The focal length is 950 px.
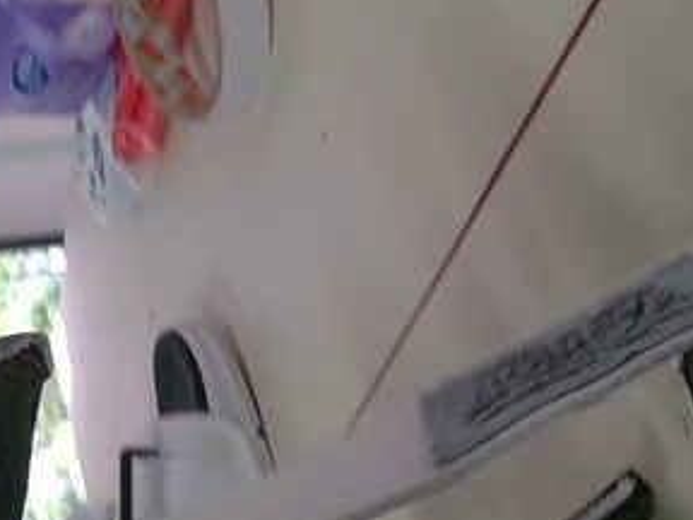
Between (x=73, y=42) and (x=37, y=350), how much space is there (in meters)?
0.325

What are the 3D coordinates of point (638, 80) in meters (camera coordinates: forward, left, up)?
(0.147, -0.044, 0.027)

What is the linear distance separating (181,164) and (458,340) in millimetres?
246

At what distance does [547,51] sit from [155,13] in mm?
230

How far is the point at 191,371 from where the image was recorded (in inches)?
15.22

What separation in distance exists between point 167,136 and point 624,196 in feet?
1.046

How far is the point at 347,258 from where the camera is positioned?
25.9 cm

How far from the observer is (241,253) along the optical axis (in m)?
0.351

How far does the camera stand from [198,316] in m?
0.428

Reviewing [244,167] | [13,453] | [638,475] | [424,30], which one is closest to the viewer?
[13,453]

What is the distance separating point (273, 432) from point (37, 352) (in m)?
0.253

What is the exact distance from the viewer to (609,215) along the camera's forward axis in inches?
6.16

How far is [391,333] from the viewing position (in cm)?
23.9

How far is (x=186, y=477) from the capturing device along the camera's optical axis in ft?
1.165

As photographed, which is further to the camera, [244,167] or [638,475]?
[244,167]

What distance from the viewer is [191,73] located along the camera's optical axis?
0.370 m

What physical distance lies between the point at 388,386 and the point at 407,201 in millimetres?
52

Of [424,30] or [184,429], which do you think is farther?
[184,429]

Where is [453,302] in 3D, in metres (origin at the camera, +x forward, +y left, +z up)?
(0.207, -0.023, -0.010)

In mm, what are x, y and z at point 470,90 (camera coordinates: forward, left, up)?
(192, -24, 34)

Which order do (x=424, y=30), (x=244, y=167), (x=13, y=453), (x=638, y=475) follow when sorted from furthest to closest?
1. (x=244, y=167)
2. (x=424, y=30)
3. (x=638, y=475)
4. (x=13, y=453)

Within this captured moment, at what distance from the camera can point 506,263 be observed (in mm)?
186

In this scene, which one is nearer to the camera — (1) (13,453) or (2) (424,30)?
(1) (13,453)
